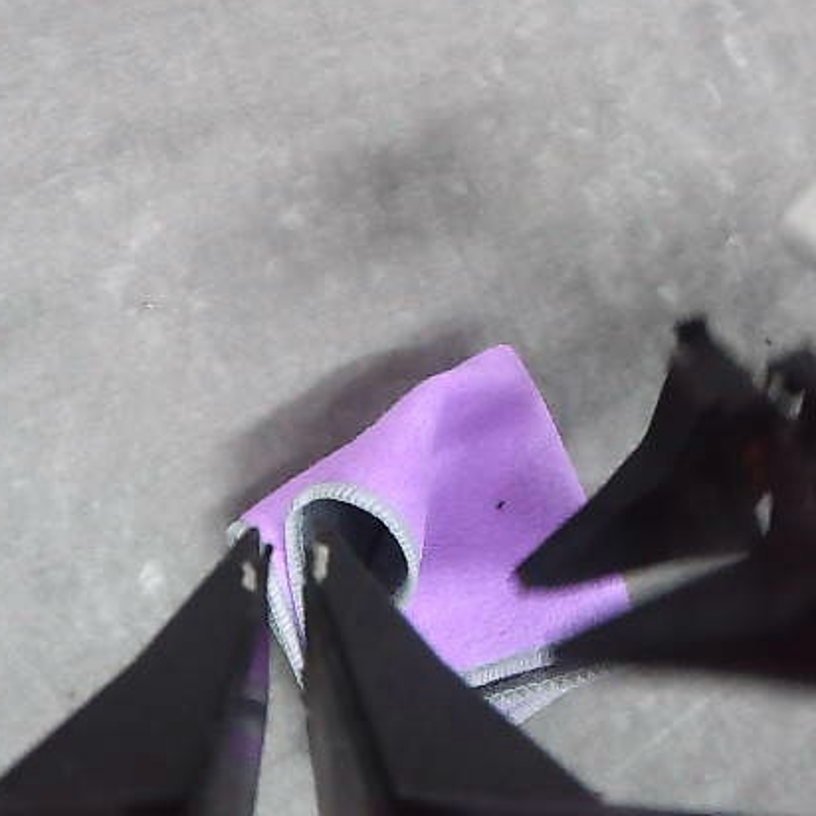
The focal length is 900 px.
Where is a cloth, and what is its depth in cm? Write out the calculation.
Location: (448, 490)
Edge pixels: (367, 430), (488, 682)
Span in pixels = √((488 - 367)² + (682 - 430)²) = 280 px
Physical span ≈ 10.0 cm
Depth = focal length × physical span / span in pixels = 900 × 10.0 / 280 = 32.1 cm
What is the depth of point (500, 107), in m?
0.39
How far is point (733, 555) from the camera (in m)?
0.23
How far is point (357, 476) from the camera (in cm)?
28.1
